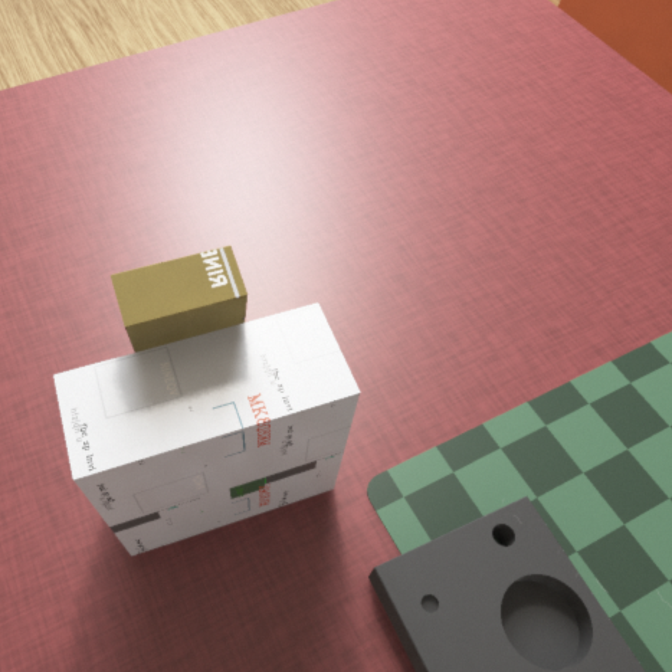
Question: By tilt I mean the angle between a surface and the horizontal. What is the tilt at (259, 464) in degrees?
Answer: Approx. 90°

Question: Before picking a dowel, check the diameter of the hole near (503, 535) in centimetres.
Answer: Approx. 1.1 centimetres

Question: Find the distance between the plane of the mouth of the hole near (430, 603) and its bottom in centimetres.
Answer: Approx. 0.3 centimetres

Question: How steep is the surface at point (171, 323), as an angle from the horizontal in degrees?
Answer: Approx. 78°

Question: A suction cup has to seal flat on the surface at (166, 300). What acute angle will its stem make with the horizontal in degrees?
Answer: Approx. 77°

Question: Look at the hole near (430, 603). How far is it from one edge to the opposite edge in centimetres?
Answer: Approx. 0.8 centimetres

